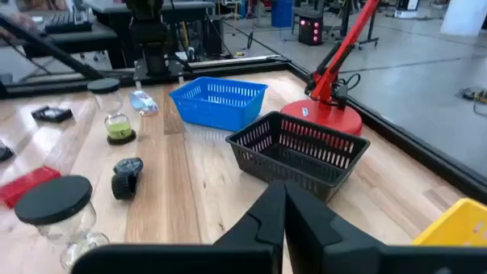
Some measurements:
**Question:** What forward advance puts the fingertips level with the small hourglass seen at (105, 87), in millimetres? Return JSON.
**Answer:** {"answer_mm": 295}

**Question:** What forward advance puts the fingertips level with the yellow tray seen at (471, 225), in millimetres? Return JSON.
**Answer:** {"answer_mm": 104}

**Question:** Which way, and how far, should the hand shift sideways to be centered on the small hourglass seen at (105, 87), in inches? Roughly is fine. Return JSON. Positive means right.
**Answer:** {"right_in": -9}

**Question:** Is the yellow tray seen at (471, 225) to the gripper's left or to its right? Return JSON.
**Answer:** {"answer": "right"}

